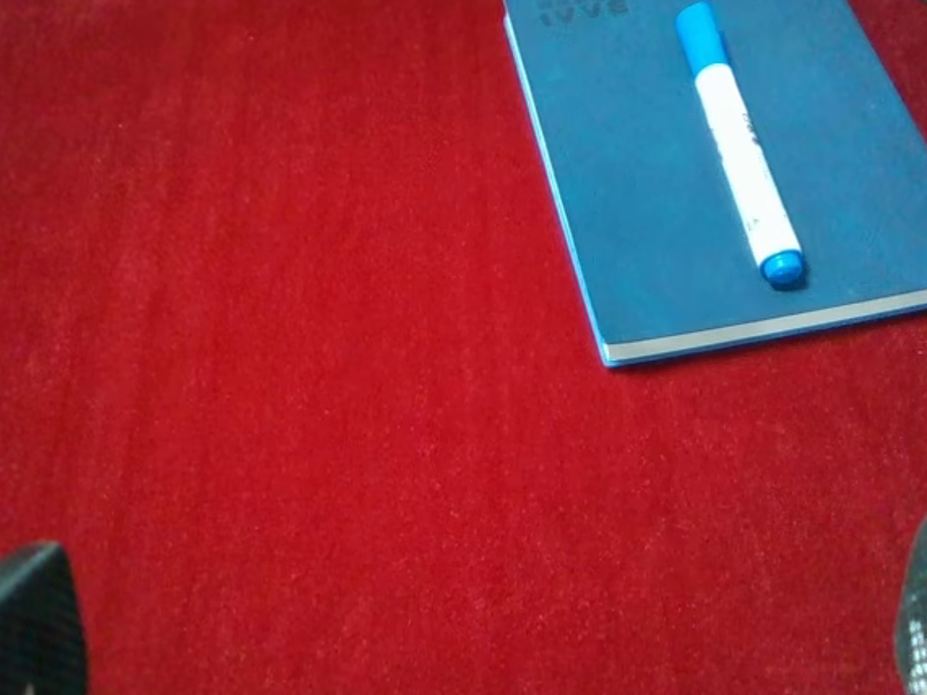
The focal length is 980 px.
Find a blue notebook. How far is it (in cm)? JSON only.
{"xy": [638, 228], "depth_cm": 40.1}
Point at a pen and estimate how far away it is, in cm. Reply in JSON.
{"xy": [737, 145], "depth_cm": 39.9}
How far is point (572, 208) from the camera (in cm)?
40.8
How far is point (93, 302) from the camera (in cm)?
41.7
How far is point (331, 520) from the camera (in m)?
0.362
